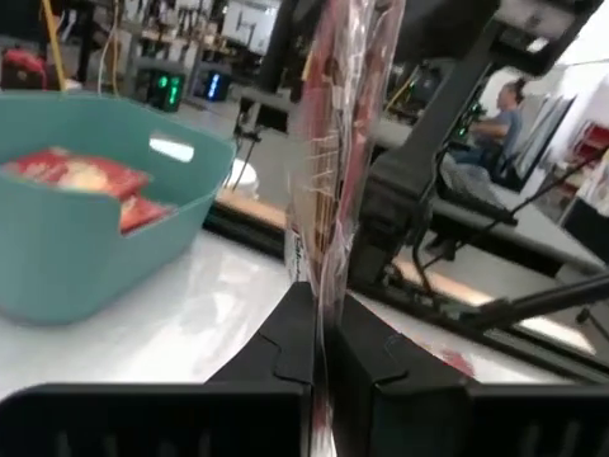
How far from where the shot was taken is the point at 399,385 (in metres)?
0.058

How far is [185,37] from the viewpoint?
4480 millimetres

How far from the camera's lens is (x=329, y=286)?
0.308 ft

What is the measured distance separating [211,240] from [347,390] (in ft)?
1.437

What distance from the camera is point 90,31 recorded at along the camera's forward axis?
369.0 centimetres

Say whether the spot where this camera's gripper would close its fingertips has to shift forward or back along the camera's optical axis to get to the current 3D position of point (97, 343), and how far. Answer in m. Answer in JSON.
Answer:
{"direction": "forward", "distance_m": 0.178}

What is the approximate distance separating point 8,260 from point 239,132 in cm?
74.0

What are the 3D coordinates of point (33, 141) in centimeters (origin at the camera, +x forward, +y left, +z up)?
(38.2, 26.6, 8.5)

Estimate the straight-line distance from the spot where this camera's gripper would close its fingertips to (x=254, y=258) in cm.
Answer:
38.8

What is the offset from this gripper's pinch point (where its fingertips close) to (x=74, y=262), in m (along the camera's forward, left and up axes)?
(0.150, 0.154, -0.002)

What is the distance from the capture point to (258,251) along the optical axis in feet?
1.667

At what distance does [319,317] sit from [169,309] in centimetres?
29.8

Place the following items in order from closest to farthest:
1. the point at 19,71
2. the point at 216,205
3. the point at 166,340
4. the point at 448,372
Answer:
1. the point at 448,372
2. the point at 166,340
3. the point at 216,205
4. the point at 19,71

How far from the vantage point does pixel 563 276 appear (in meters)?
0.802

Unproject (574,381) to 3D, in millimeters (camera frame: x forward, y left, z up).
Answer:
(492, -310, -176)

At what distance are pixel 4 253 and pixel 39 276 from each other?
2.6cm

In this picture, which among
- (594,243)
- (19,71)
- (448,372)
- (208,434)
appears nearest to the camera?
(208,434)

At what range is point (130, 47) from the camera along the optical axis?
4183mm

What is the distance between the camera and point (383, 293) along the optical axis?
0.498m

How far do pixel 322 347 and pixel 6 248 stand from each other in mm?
250

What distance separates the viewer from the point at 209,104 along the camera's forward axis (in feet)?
15.593

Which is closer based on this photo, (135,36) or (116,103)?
(116,103)

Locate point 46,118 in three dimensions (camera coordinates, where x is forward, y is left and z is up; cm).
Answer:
(38.8, 25.6, 10.9)

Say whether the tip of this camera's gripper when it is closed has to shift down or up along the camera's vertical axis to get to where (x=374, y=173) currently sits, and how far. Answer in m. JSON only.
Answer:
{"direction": "up", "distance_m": 0.082}

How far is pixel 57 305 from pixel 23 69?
3.891 metres

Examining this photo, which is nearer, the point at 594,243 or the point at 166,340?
the point at 166,340

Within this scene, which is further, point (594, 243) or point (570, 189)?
point (570, 189)
